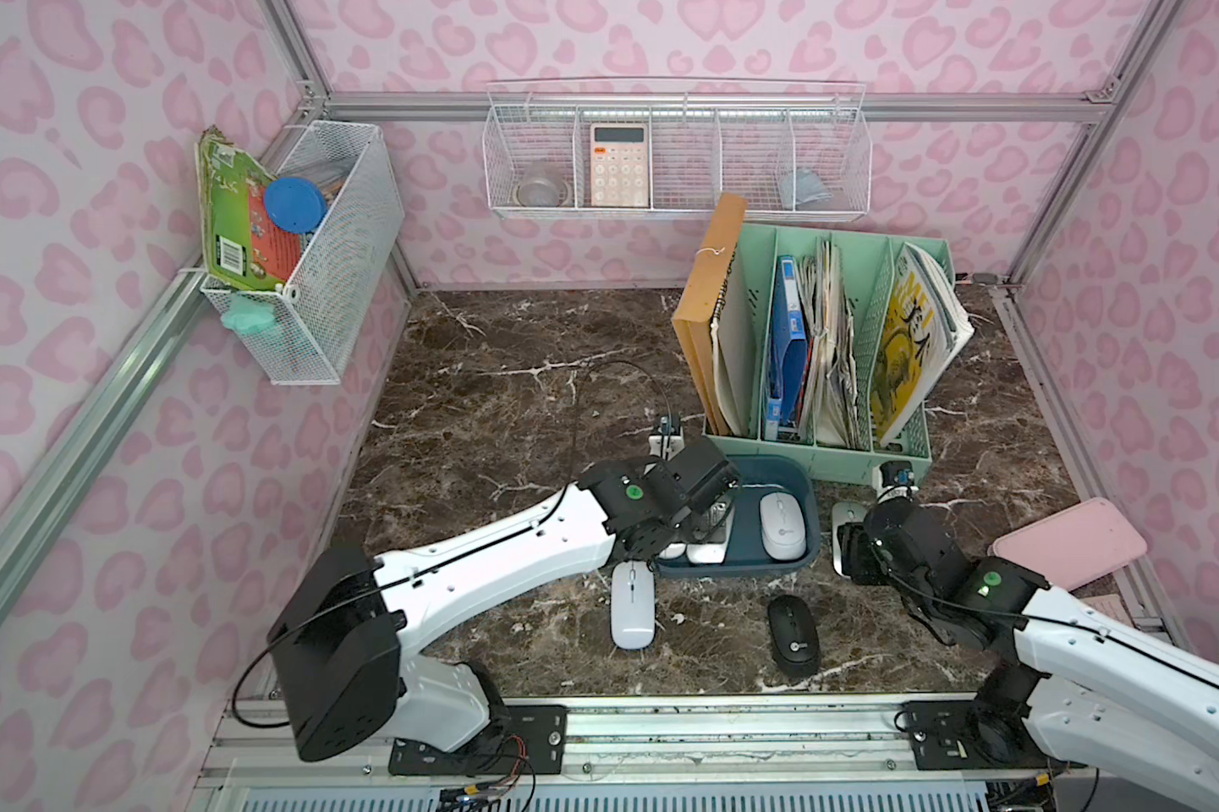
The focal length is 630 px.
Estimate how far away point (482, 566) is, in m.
0.469
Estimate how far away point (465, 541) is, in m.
0.481
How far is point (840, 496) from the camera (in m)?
0.951
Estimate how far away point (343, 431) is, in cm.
106.0
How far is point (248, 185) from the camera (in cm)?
75.2
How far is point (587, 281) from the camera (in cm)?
126.4
